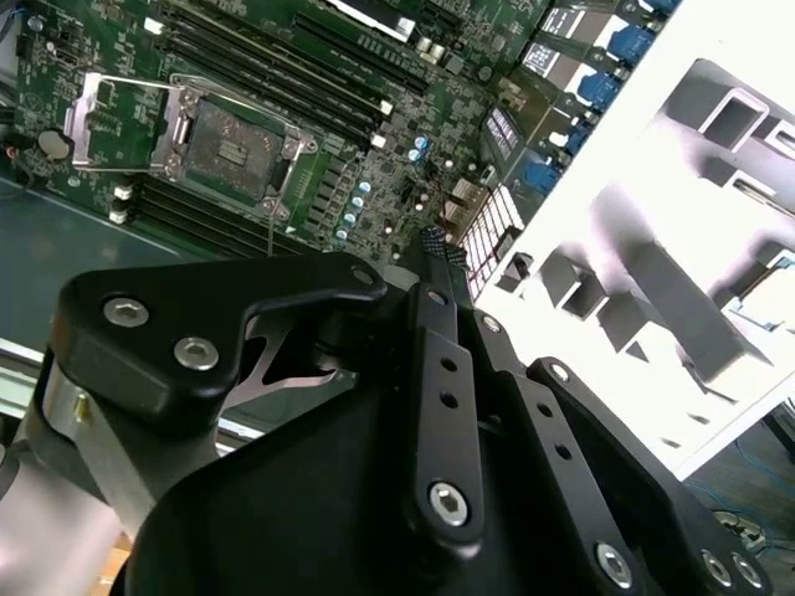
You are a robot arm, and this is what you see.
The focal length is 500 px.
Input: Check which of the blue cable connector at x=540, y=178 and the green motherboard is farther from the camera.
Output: The green motherboard, I'd say.
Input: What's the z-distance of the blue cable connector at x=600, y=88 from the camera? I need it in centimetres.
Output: I'd say 20 centimeters.
